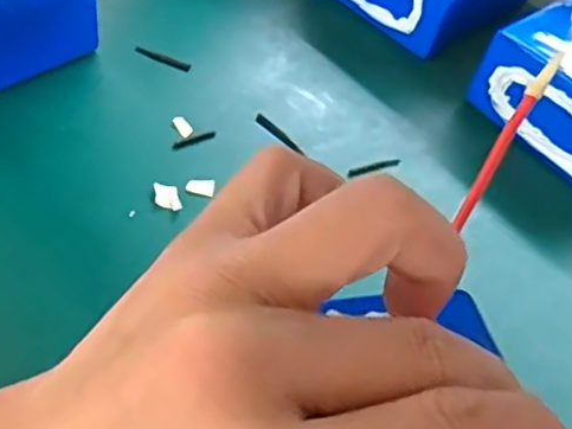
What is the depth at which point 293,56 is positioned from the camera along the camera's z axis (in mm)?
619

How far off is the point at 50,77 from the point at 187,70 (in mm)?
113

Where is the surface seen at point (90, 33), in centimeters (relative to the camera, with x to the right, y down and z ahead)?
(-15.7, -14.5, 55.4)

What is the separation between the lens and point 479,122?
59.4 centimetres

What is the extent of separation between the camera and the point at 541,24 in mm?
552

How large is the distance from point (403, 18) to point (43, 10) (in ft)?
0.969

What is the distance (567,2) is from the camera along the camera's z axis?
0.573 m

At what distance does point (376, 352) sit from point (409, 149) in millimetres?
419

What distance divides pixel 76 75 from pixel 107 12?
72 millimetres

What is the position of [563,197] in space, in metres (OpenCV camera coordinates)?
(0.195, -0.015, 0.560)

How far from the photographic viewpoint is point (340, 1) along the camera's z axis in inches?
25.77

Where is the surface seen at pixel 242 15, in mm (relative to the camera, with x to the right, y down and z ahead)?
(-41, -182, 648)

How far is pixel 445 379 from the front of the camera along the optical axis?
0.156m

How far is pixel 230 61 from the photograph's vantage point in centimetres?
59.9

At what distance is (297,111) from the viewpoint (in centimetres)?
56.8

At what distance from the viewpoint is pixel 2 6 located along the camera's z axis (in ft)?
1.553
